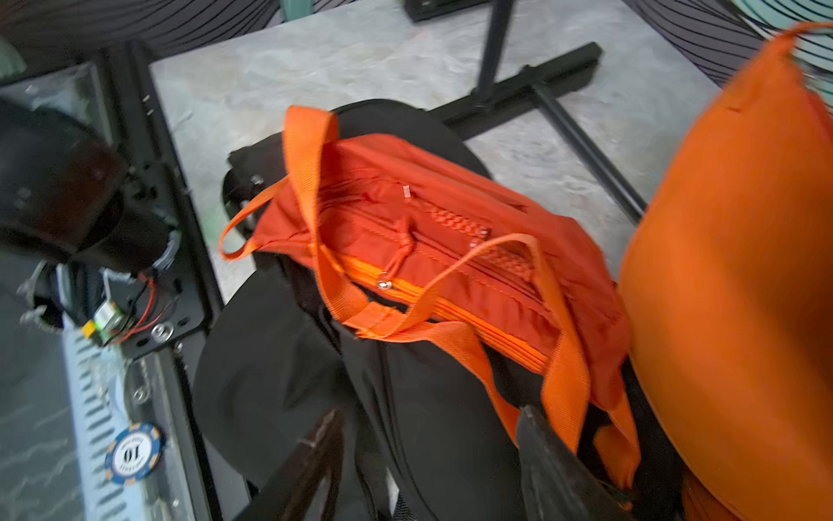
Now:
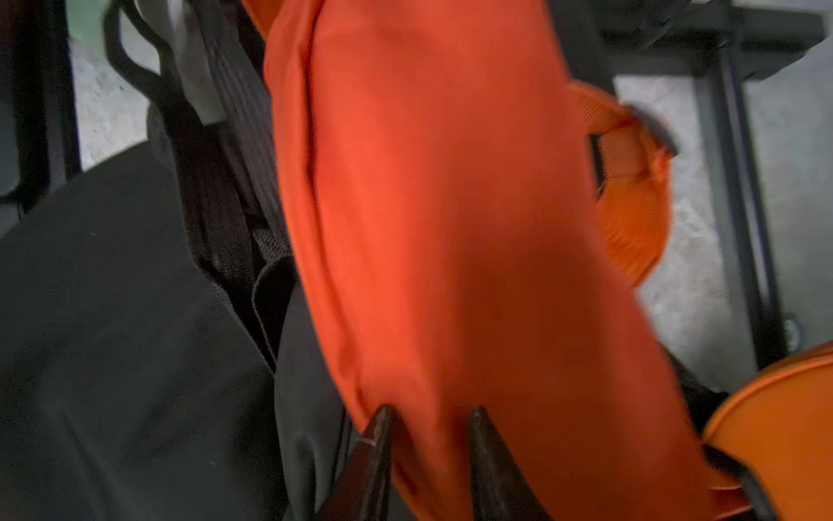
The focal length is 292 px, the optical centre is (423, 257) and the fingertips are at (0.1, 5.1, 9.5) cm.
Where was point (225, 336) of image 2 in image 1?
[313, 347]
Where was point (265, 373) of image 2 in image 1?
[338, 361]
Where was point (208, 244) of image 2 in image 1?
[300, 297]
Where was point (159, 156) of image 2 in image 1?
[263, 274]
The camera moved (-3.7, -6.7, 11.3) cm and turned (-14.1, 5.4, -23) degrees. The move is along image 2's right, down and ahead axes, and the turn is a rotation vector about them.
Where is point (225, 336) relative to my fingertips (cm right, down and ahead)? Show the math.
Match in image 1: (313, 347)
Lens distortion: small
With the camera's turn undone = (313, 347) rotated by (14.1, -5.4, 23) degrees = (271, 221)
Parallax in y = 221 - 336 = -115 px
Pixels from centre = 221 - 257 = -36 px
Depth = (focal length * move down - pixels from centre * move ahead) / parallax = (292 * (-6.7) - (-36) * 11.3) / (-115) = (-1956.4 - (-406.8)) / (-115) = -1549.6 / (-115) = 13.5 cm
Right of the camera ≈ -9.2 cm
Down from the camera ≈ 3.4 cm
Offset = (right, down, depth) - fingertips = (-9.2, 3.4, 13.5) - (0.1, 5.1, 9.5) = (-9.3, -1.7, 4.0) cm
Between the fingers? no
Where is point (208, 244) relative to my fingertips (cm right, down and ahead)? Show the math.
Match in image 1: (300, 297)
Lens distortion: small
With the camera's turn undone = (300, 297) rotated by (14.1, -5.4, 23) degrees = (273, 166)
Parallax in y = 166 - 244 = -78 px
Pixels from centre = 166 - 257 = -91 px
Depth = (focal length * move down - pixels from centre * move ahead) / parallax = (292 * (-6.7) - (-91) * 11.3) / (-78) = (-1956.4 - (-1028.3)) / (-78) = -928.1 / (-78) = 11.9 cm
Right of the camera = (x - centre x) * depth / focal length = (208 - 423) * 11.9 / 292 = -8.8 cm
Down from the camera = (y - centre y) * depth / focal length = (244 - 257) * 11.9 / 292 = -0.5 cm
Offset = (right, down, depth) - fingertips = (-8.8, -0.5, 11.9) - (0.1, 5.1, 9.5) = (-8.9, -5.6, 2.4) cm
Between the fingers? no
